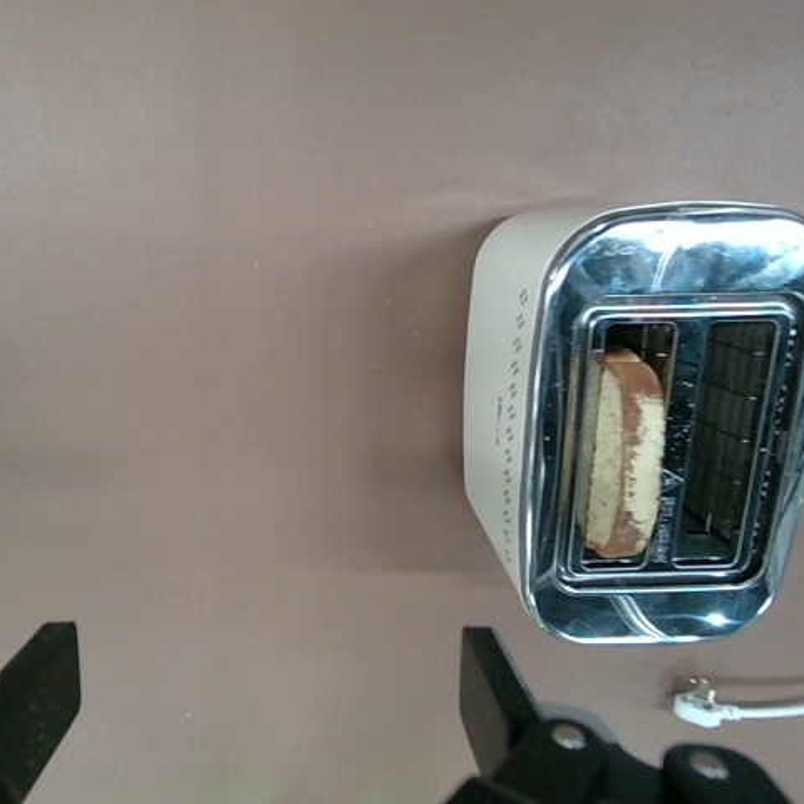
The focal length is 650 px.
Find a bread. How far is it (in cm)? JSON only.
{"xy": [622, 494], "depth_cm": 32.0}
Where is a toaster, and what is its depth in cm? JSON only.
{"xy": [714, 293], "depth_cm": 31.6}
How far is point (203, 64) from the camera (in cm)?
45.3
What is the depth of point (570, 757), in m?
0.10
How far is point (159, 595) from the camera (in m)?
0.57
